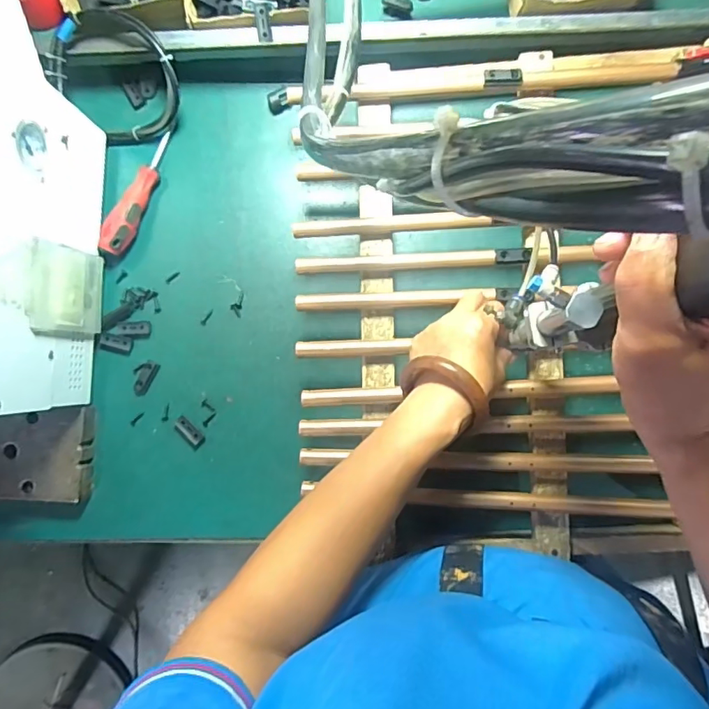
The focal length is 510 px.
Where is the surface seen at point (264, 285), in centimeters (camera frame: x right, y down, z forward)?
(-10.1, -7.7, 57.2)

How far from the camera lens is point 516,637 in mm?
278

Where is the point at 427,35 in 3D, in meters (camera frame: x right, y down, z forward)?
(0.075, -0.326, 0.522)

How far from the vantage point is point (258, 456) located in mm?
564

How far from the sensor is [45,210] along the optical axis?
1.511ft

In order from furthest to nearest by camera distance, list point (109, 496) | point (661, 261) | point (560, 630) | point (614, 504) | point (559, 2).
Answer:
point (109, 496)
point (559, 2)
point (614, 504)
point (560, 630)
point (661, 261)

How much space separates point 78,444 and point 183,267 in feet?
0.731

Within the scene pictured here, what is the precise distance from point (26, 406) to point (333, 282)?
0.316 meters

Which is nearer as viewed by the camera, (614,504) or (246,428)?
(614,504)

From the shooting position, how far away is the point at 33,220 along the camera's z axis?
447 millimetres

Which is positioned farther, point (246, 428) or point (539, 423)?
point (246, 428)

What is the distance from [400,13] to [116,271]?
1.407 ft

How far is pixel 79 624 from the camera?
1495 millimetres

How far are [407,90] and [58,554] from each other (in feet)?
5.017

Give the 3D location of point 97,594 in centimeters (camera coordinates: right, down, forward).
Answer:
(-72.3, 67.6, 143.5)

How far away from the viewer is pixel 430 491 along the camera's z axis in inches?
19.09

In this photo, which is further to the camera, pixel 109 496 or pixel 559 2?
pixel 109 496

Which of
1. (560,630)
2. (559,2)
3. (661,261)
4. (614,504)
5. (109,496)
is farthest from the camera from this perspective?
(109,496)

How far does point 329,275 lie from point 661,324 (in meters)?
0.382

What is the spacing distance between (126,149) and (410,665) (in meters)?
0.586

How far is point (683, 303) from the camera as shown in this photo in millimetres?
213

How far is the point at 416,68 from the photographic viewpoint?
1.743 ft

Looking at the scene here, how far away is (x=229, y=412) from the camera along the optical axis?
56.8 centimetres
